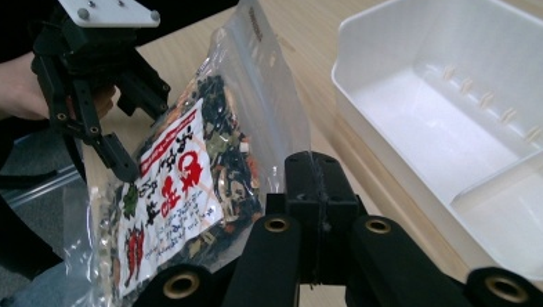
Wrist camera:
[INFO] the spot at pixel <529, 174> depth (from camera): 23.9 centimetres
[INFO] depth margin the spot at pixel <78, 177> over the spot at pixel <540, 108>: 96.6 centimetres
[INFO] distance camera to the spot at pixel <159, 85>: 28.5 centimetres
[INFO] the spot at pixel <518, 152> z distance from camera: 25.8 centimetres
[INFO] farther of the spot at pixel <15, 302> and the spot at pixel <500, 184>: the spot at pixel <15, 302>
